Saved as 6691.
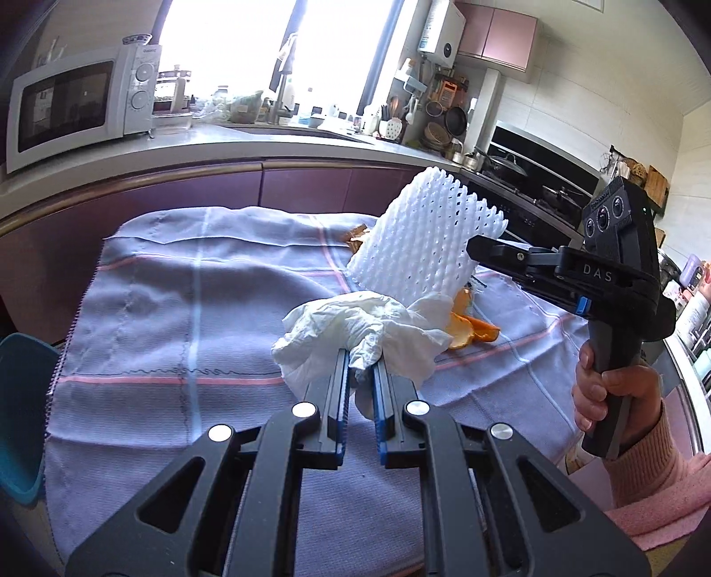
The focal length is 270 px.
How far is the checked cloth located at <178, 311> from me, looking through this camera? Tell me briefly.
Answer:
About 20.1 cm from the camera.
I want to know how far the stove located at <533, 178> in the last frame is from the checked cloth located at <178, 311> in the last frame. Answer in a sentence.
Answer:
It comes to 207.6 cm.
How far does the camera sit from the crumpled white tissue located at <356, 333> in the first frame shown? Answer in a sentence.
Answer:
It's roughly 11.9 cm from the lens.
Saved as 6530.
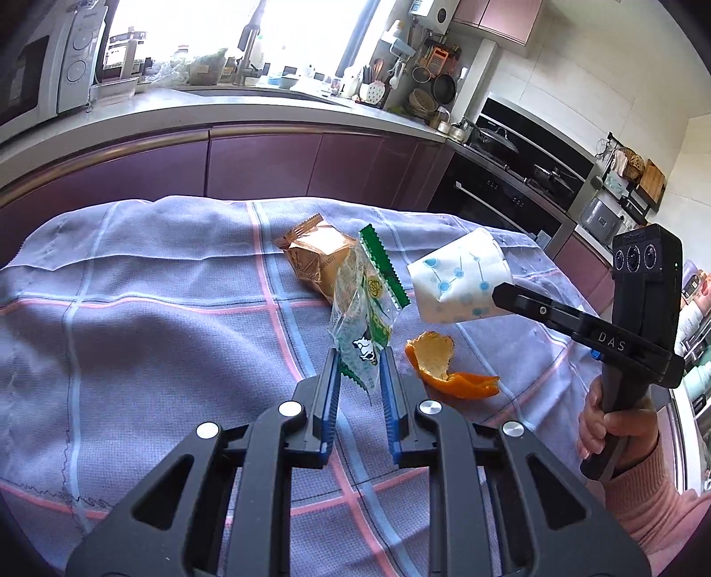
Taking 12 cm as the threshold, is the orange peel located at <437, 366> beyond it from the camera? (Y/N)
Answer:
Y
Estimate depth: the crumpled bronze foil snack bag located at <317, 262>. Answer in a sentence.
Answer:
It's 22.5 cm away.
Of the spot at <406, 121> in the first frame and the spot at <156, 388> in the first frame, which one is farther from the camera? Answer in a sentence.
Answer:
The spot at <406, 121> in the first frame is the farther one.
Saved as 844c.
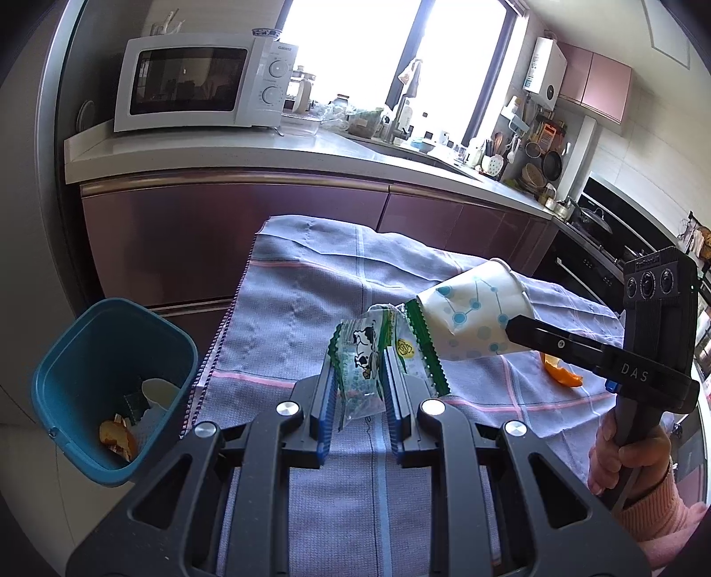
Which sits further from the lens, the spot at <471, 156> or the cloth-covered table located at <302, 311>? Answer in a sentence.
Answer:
That's the spot at <471, 156>.
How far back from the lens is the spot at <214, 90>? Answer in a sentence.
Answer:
The camera is 45.2 cm from the spot at <214, 90>.
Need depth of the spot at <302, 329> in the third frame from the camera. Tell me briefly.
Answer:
Close to 24.6 cm.
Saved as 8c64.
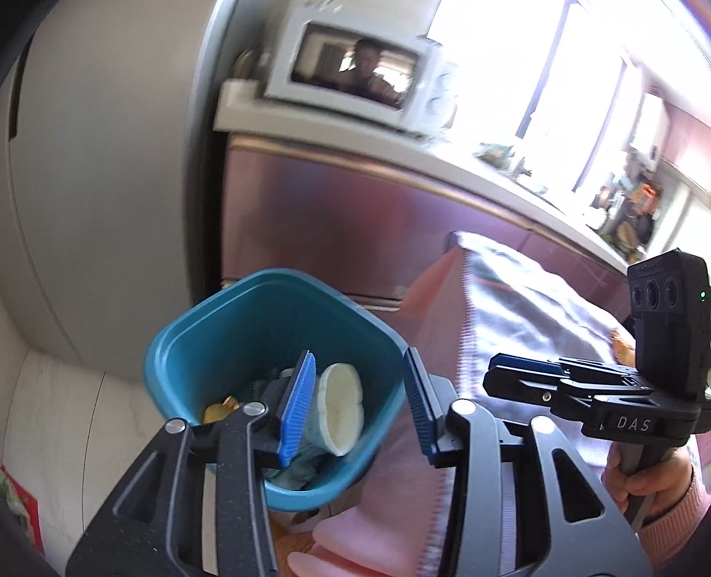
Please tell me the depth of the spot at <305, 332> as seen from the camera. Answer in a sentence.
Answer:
The depth is 31.0 cm.
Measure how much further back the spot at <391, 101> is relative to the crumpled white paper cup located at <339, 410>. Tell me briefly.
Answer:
29.0 cm.
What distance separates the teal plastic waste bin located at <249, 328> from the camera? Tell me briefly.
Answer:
Somewhere near 29.3 cm.
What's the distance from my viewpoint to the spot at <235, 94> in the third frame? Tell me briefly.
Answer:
48.4 cm.
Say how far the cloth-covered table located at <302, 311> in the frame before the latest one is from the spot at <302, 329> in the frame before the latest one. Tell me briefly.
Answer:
About 2.2 cm.
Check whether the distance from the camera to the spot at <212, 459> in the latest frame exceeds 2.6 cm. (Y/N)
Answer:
Y
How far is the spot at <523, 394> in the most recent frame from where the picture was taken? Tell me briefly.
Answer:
12.6 cm.
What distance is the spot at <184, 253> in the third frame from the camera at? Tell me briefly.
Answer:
About 49.1 cm.
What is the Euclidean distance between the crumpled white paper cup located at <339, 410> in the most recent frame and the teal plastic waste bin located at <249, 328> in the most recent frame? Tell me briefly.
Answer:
Roughly 13.7 cm.
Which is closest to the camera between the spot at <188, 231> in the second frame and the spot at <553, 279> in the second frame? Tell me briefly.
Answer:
Should be the spot at <188, 231> in the second frame.
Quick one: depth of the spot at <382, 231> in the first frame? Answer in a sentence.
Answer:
It's 23.0 cm away.
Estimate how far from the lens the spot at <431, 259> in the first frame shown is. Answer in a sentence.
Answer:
The depth is 20.5 cm.
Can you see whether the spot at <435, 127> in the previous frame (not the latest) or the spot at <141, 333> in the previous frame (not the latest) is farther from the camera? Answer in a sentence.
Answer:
The farther one is the spot at <435, 127> in the previous frame (not the latest).
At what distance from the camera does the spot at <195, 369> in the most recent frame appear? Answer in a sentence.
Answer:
The camera is 23.5 cm from the spot at <195, 369> in the most recent frame.
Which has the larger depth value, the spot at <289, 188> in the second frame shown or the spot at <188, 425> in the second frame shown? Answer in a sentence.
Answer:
The spot at <289, 188> in the second frame shown is farther.
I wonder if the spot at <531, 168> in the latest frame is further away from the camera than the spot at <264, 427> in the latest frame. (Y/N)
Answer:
Y
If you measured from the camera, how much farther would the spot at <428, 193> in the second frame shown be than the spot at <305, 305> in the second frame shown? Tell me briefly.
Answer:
By about 135.6 cm.
